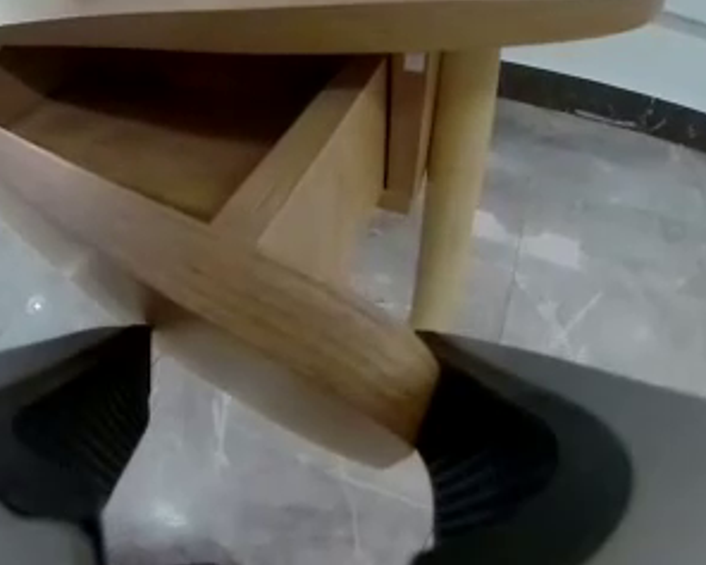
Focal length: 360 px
Prompt: Between pixel (502, 20) and pixel (590, 203), how far is it in m? Roughly is fine. Answer in JSON.
Response: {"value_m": 0.71}

Prompt: Between pixel (246, 8) and pixel (559, 268), how far is it in m? Roughly is fine. Answer in JSON.
Response: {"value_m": 0.62}

Prompt: Between pixel (170, 44) and pixel (487, 249), how far is it in m? Roughly is fine. Answer in JSON.
Response: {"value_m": 0.58}

Prompt: Which object has the greater depth, pixel (559, 268) or pixel (502, 20)? Answer in JSON.
Response: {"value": "pixel (559, 268)"}

Prompt: In terms of depth, which comes first from the camera: pixel (487, 249) or pixel (246, 8)? Answer in JSON.
Response: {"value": "pixel (246, 8)"}

